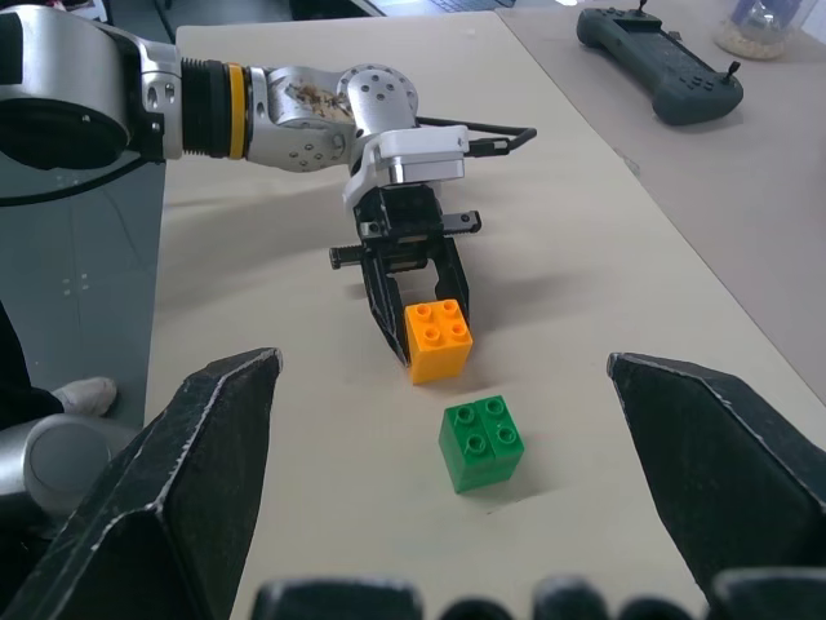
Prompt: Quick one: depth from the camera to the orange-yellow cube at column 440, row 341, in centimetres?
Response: Approximately 27.3 centimetres.

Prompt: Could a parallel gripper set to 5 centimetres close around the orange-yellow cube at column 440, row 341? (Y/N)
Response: Y.

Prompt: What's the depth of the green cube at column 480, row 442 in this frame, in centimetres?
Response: Roughly 24.1 centimetres from the viewpoint.

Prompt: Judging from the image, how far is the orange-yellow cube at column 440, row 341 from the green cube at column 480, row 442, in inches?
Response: They're about 2.3 inches apart.

